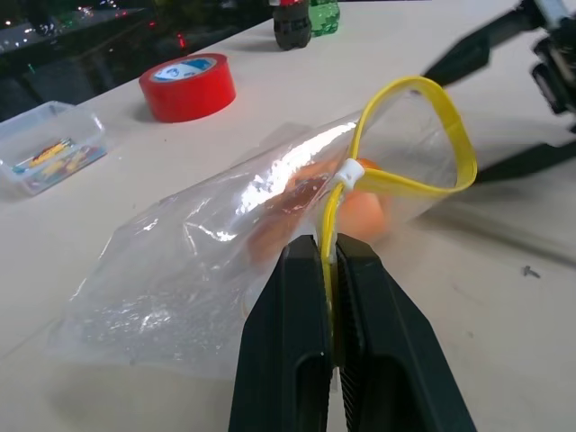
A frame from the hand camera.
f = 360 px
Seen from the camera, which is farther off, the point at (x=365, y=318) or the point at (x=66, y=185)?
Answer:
point at (x=66, y=185)
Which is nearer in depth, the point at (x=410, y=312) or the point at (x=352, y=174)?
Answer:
point at (x=410, y=312)
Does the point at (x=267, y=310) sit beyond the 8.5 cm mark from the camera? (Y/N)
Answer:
N
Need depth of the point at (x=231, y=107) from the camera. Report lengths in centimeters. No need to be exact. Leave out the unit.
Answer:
41
